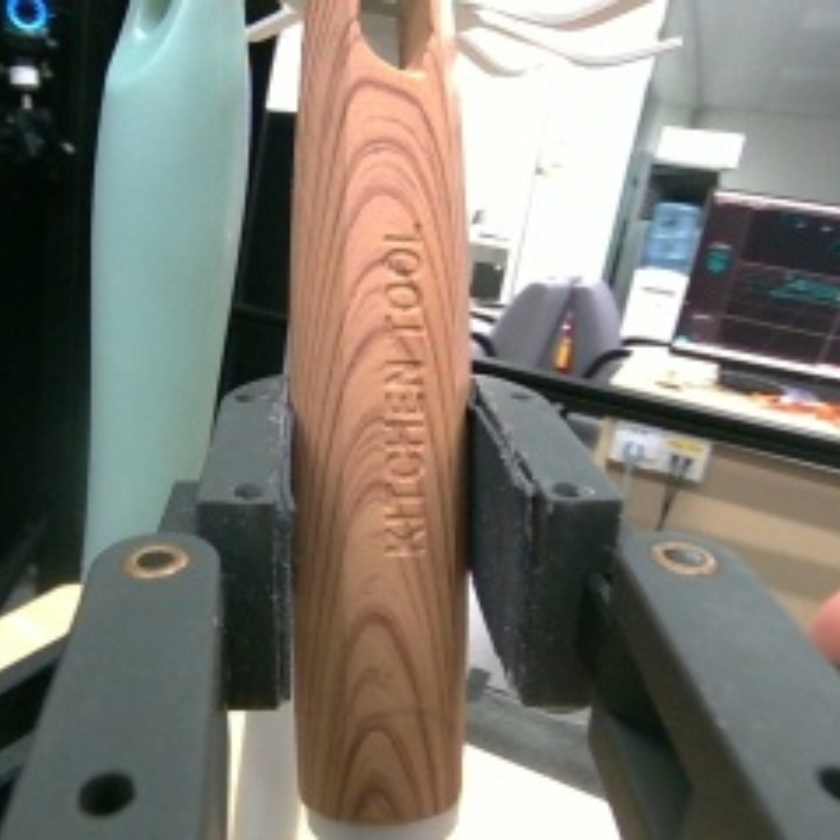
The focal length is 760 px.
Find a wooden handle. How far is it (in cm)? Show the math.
Location: (379, 299)
Edges: (295, 411), (463, 411)
Apparent size = 463 - 295 = 168 px
Physical size: about 2.1 cm
Depth = focal length * physical size / apparent size = 760 * 2.1 / 168 = 9.5 cm
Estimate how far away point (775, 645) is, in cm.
6.1
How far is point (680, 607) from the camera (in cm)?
6.6
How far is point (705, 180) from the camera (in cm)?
426.5
